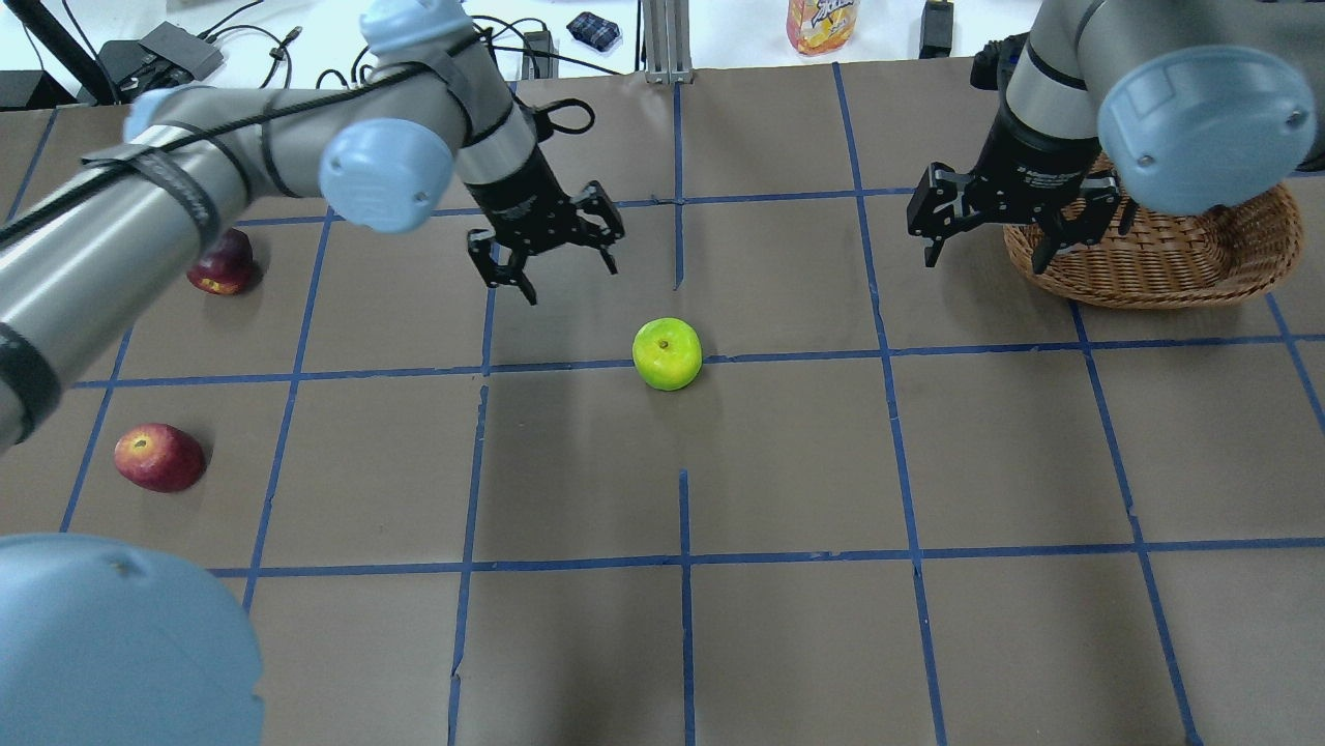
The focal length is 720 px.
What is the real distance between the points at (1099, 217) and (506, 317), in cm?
65.4
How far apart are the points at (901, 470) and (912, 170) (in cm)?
42.8
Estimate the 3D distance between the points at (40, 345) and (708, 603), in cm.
60.2
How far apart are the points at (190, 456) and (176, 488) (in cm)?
4.3
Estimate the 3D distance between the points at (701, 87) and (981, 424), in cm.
61.3
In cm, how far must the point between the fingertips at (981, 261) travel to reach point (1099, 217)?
10.1
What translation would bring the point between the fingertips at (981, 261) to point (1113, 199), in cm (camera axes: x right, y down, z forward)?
5.5, -3.1, -10.0
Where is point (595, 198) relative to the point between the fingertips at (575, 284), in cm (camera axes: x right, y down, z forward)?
3.1, -6.9, -9.4
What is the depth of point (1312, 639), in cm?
72.2
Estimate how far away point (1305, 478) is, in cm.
78.7
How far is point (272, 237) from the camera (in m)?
0.995
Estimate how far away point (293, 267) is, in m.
0.976
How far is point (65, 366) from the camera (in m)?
0.361
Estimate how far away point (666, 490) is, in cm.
82.2
